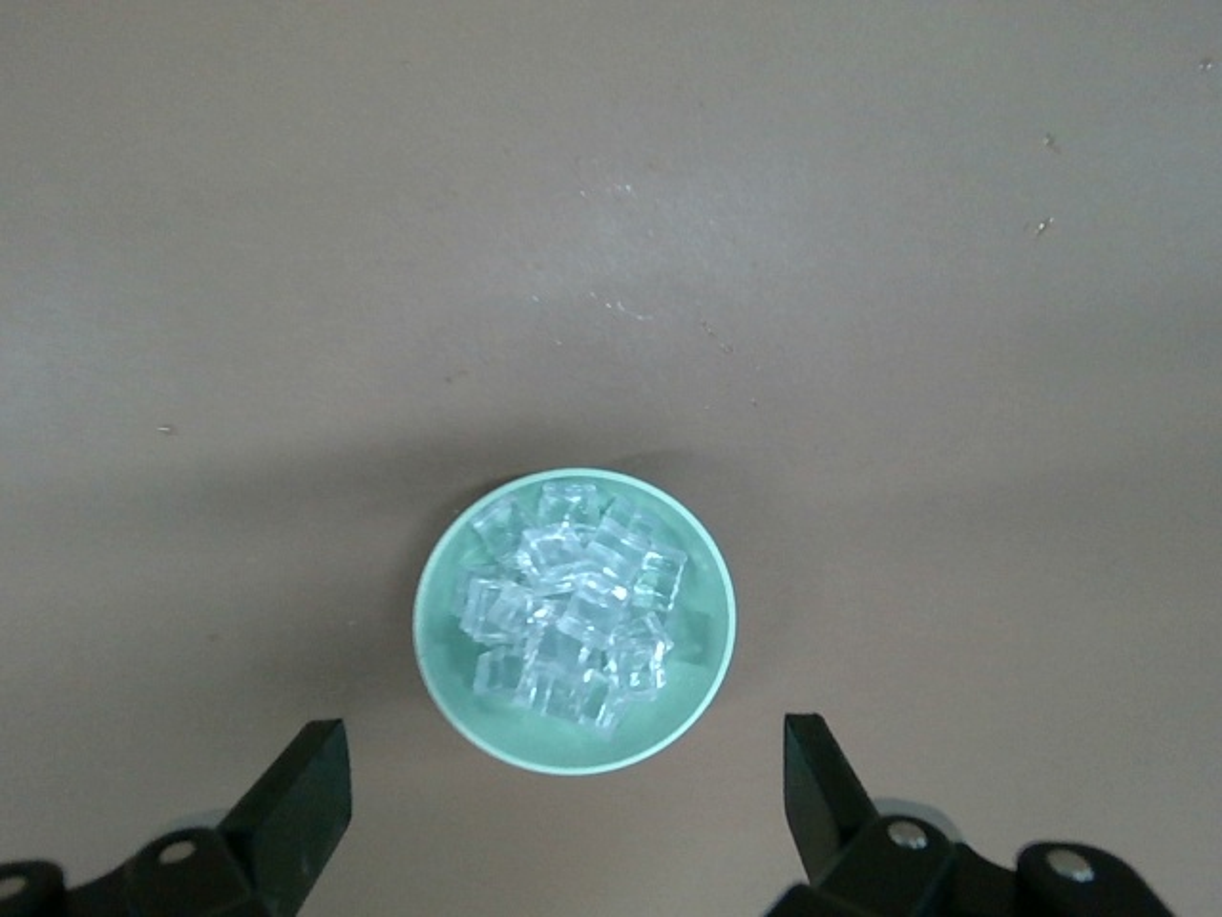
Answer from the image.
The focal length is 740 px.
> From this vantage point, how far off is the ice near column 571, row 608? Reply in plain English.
The ice near column 571, row 608 has a depth from the camera of 30.9 cm.
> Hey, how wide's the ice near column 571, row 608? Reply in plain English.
The ice near column 571, row 608 measures 10.2 cm across.
